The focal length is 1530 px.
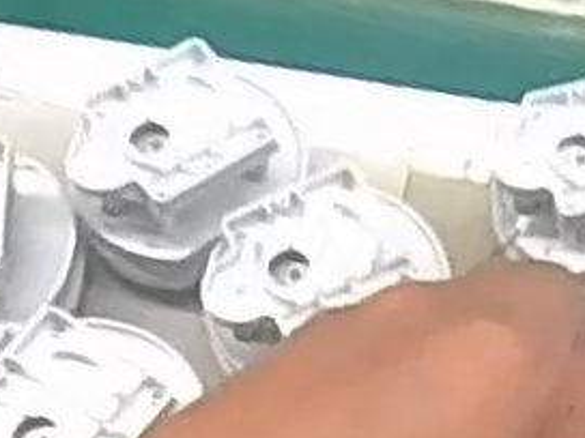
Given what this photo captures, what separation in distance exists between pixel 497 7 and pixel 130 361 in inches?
8.06

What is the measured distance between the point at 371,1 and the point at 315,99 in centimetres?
5.8

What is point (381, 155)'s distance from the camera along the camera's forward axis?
49.7 cm

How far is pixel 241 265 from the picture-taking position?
16.73 inches

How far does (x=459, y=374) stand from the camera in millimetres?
278

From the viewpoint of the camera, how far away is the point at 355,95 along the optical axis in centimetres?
50.9

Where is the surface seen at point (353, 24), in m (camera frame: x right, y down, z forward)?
(0.022, -0.070, 0.550)

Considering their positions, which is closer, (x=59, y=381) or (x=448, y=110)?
(x=59, y=381)

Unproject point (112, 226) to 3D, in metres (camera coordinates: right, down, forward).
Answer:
(-0.053, 0.002, 0.460)

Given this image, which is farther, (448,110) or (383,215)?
(448,110)

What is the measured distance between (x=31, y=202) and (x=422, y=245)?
0.118m

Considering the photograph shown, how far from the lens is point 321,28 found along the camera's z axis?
55.1 cm

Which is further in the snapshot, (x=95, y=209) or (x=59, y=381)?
(x=95, y=209)

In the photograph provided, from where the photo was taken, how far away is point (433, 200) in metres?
0.493

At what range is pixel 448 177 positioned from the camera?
494 millimetres

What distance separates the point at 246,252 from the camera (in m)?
0.426

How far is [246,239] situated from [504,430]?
0.160 meters

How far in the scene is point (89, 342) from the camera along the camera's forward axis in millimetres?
417

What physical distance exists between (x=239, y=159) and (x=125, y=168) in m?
0.032

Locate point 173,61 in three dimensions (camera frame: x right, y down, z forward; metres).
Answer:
(-0.035, -0.047, 0.458)

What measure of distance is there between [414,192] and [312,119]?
0.137 feet
